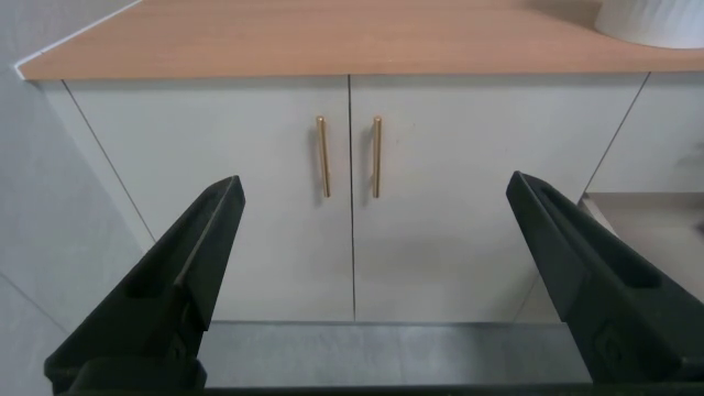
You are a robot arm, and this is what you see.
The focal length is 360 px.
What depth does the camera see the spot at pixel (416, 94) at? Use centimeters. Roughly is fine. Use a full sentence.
The distance between the lens and the spot at pixel (416, 94) is 47 cm.
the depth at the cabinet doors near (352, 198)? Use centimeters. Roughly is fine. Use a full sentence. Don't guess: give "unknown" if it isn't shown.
In camera coordinates, the cabinet doors near (352, 198) have a depth of 62 cm.
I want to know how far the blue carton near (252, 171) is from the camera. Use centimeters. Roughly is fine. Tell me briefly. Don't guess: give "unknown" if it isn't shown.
unknown
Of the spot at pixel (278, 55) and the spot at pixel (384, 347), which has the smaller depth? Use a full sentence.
Out of the spot at pixel (278, 55) and the spot at pixel (384, 347), closest to the camera is the spot at pixel (278, 55).
